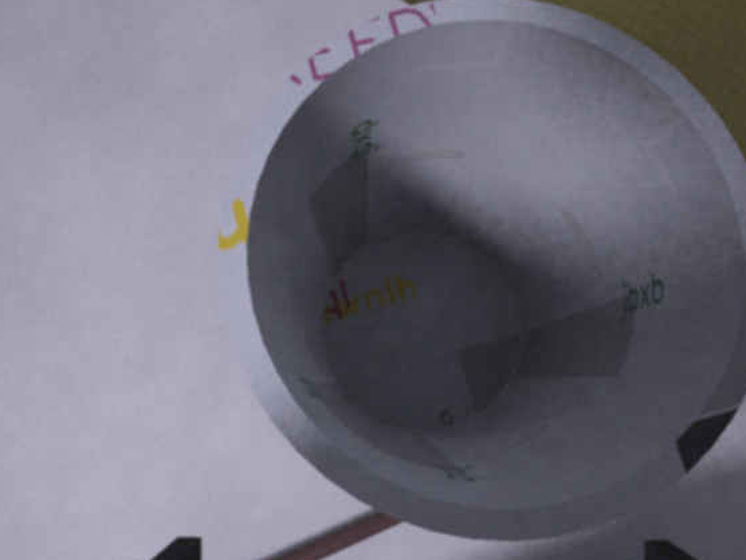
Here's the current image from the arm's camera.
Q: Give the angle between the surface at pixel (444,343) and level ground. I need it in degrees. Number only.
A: 0
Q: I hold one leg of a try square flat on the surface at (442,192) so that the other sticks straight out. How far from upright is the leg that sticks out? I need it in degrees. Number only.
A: 87
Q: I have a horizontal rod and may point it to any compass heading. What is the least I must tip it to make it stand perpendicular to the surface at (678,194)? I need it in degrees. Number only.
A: 1
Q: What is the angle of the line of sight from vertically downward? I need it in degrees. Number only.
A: 11
